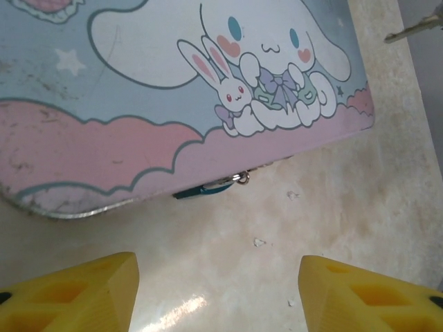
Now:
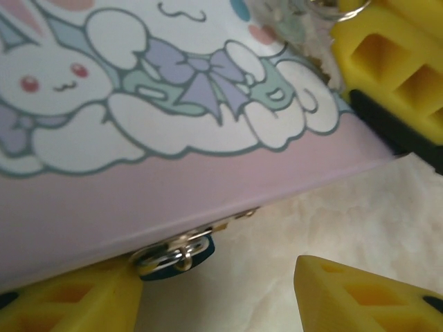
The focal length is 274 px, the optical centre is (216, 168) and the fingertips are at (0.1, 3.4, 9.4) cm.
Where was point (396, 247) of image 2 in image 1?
[348, 188]
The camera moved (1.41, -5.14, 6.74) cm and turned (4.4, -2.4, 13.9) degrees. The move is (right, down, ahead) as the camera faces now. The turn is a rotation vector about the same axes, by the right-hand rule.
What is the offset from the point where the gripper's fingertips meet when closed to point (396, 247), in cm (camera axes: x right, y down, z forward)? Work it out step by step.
Match in image 1: (348, 188)
Lens distortion: small
Without the rotation = (348, 188) rotated by (-4.4, 2.4, -13.9) degrees = (366, 175)
Parallax in y = 175 − 247 = -72 px
Pixels from centre = 175 − 168 = 7 px
Depth = (focal length × move down − pixels from centre × move ahead) / parallax = (274 × (-5.14) − 7 × 6.74) / (-72) = (-1408.36 − 47.18) / (-72) = -1455.54 / (-72) = 20.2 cm
Right of the camera ≈ 13.5 cm
Down from the camera ≈ 6.0 cm
Offset = (right, down, depth) − fingertips = (13.5, 6.0, 20.2) − (0.1, 3.4, 9.4) = (13.4, 2.6, 10.8) cm
Between the fingers? no
